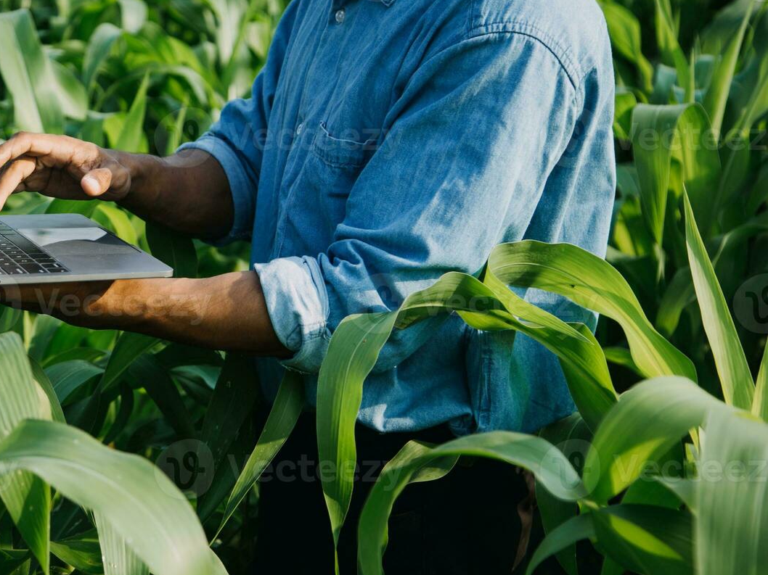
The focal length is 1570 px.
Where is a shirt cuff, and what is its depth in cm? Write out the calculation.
Position in the image: (296, 309)
Edge pixels: (284, 257), (313, 373)
Apparent size = √((313 − 284)² + (373 − 257)²) = 120 px
Real size ≈ 10.4 cm
Depth = focal length × real size / apparent size = 1570 × 10.4 / 120 = 136.1 cm
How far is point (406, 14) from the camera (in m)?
1.409
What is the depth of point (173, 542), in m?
1.137
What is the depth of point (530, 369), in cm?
148.7
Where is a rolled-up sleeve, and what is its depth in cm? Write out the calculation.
Position in the image: (433, 191)
Edge pixels: (286, 364), (552, 54)
Apparent size = √((552 − 286)² + (364 − 54)²) = 408 px
Real size ≈ 35.3 cm
Depth = focal length × real size / apparent size = 1570 × 35.3 / 408 = 135.8 cm
